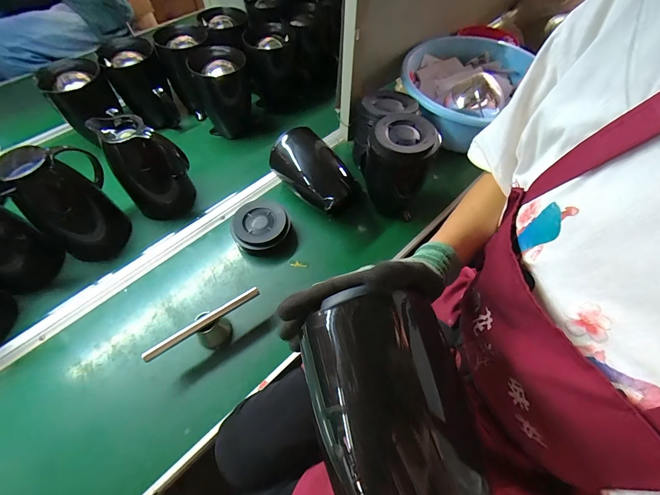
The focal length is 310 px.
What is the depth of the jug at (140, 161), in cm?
65.2
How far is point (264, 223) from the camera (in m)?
0.65
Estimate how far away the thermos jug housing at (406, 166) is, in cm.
65.5
